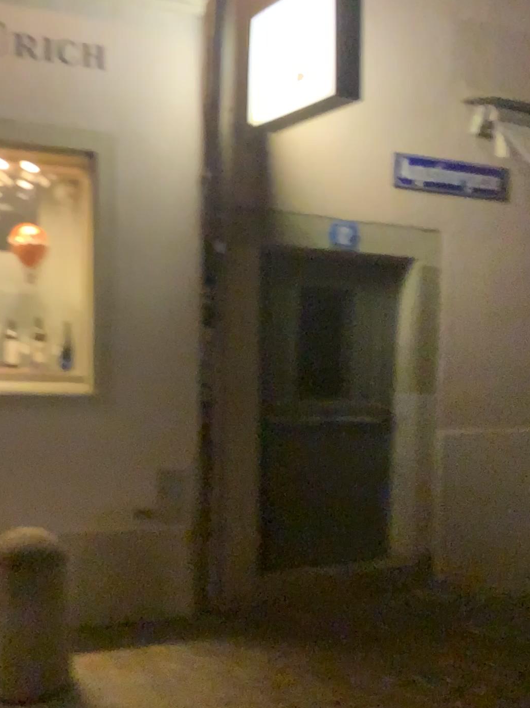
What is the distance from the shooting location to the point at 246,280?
4803 mm

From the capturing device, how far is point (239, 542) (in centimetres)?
480

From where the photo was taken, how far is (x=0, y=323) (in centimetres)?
468

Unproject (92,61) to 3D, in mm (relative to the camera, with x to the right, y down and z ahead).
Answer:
(-899, -1524, 4365)

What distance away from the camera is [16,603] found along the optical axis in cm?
342

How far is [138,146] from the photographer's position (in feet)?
14.7

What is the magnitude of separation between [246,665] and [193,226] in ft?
7.59

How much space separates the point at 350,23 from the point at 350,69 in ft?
0.70

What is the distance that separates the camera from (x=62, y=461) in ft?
14.0

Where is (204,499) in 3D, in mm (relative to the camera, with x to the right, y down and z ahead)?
(-342, 822, 4640)

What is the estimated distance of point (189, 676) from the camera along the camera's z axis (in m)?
3.63

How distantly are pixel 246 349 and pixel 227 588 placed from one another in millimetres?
1381

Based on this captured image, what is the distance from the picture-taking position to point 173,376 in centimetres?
454

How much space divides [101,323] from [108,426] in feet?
1.81

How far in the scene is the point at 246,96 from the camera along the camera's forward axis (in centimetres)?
442

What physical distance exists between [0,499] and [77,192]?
166 cm

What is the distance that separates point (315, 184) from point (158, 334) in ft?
4.37

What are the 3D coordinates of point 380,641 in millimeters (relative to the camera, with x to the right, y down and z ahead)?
(587, 1456, 4162)
